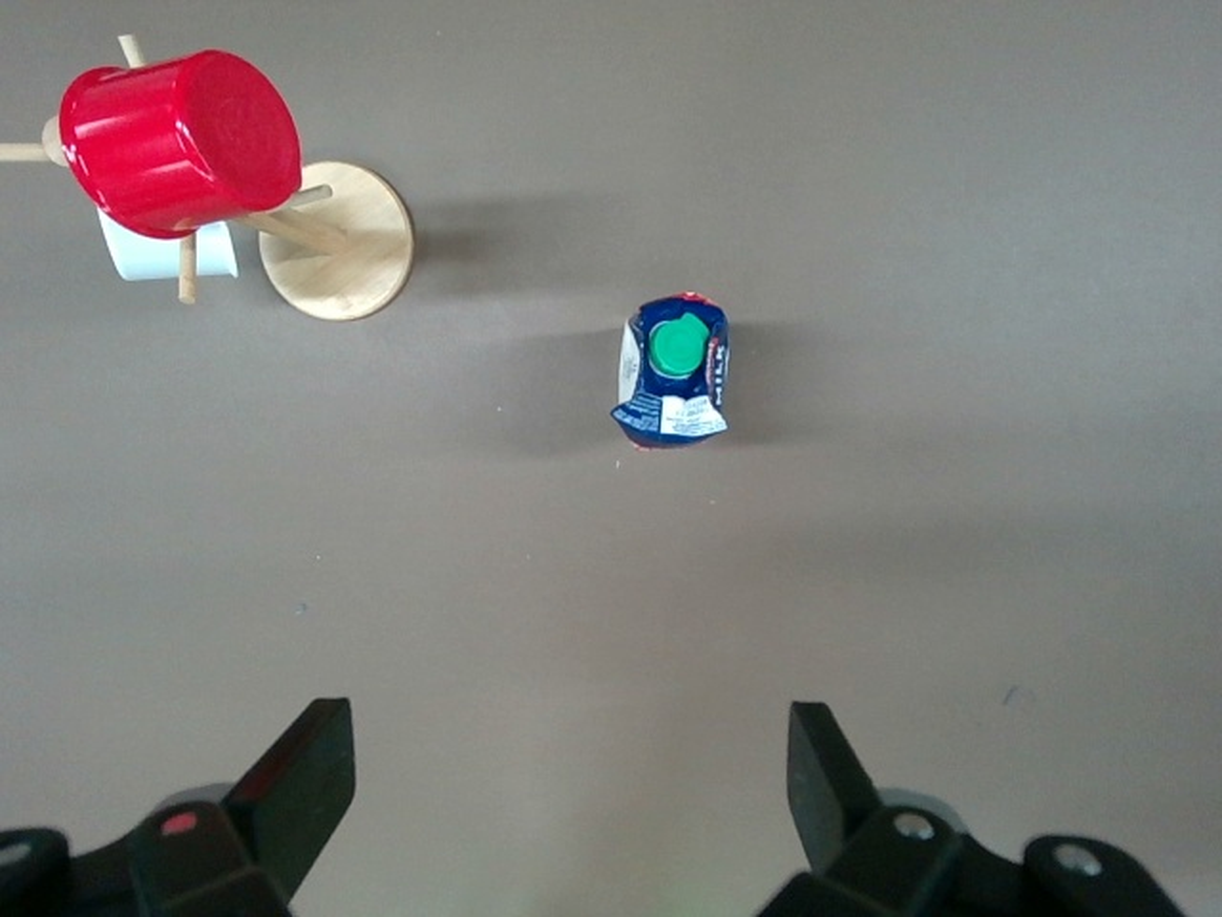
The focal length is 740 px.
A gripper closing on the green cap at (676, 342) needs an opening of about 3 centimeters.
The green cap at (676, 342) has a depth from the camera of 41 centimeters.
